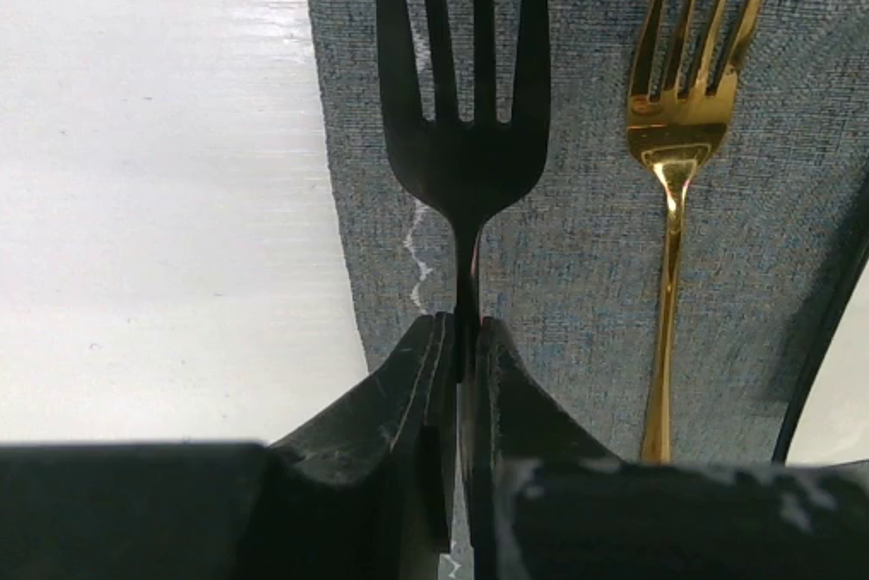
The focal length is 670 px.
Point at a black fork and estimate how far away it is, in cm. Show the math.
Location: (469, 170)
Endpoints: (384, 125), (548, 118)
Apparent size = sqrt((548 - 384)**2 + (125 - 118)**2) = 164 px
Physical size ~ 2.8 cm
Distance from the camera = focal length * physical size / apparent size = 670 * 2.8 / 164 = 11.4 cm
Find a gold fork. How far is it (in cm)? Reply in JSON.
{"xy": [678, 124], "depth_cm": 15.2}
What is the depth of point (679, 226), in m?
0.174
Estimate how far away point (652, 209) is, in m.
0.173
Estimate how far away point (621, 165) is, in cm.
16.4
